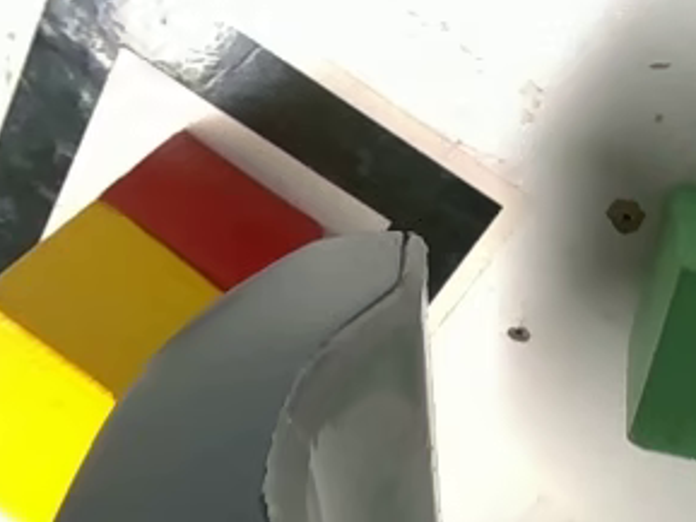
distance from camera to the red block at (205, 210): 0.20 m
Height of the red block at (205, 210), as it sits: 0.03 m
